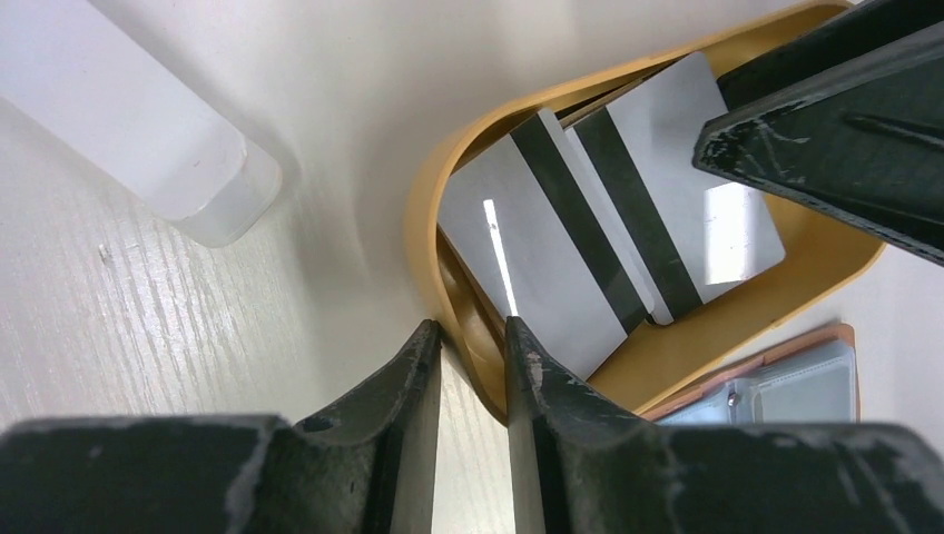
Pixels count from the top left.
### is it lined up with the tan oval raised-rim tray at column 667, row 355 within 0.031 m or not
nope

### In this picture, how far from the camera is the tan oval raised-rim tray at column 667, row 355 (m)? Digits only.
0.166

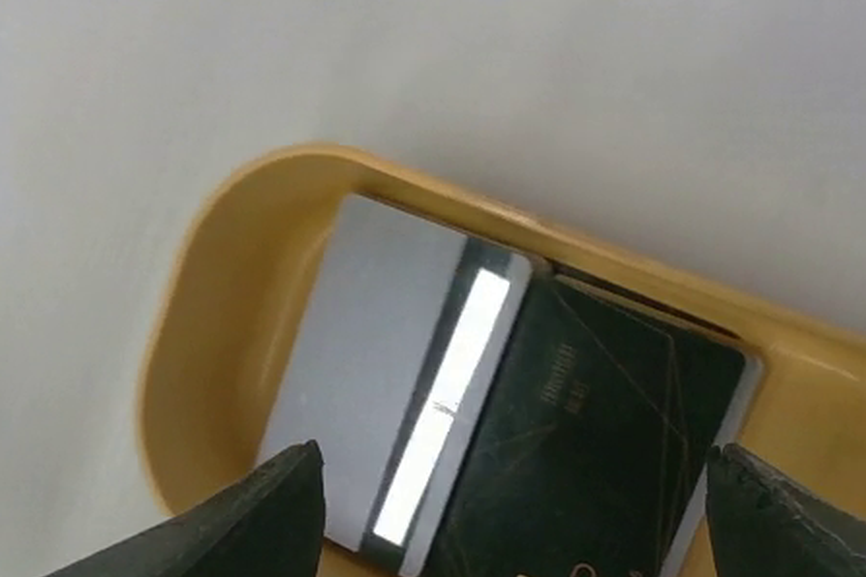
### is it lined up with the black credit card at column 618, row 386 within 0.02 m or not
nope

### In this picture, how far from the camera is the tan tray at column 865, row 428 (m)? Digits only.
0.186

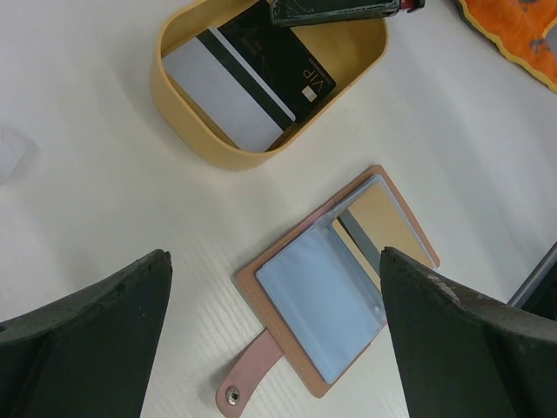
### In this picture, how far from the camera is the black card at column 266, row 43 (m)? Digits only.
0.276

